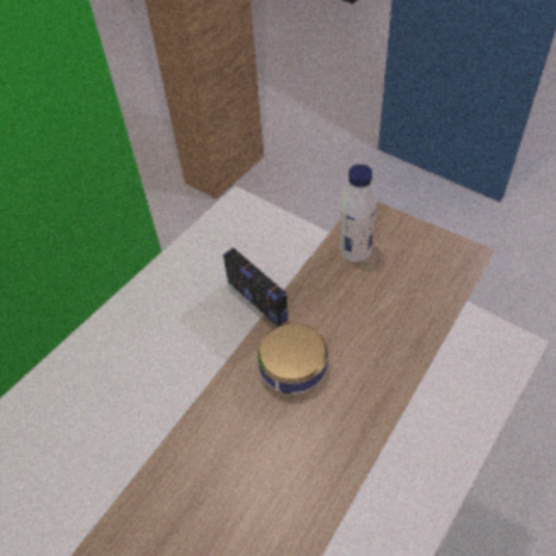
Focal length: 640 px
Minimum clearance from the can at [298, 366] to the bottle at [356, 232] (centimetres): 14.4
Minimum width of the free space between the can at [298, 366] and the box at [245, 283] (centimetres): 1.8
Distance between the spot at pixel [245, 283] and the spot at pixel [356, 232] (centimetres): 16.1
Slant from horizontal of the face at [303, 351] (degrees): 0
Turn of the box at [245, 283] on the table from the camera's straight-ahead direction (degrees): 38
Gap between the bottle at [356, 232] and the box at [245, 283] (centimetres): 12.8
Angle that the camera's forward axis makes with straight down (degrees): 39
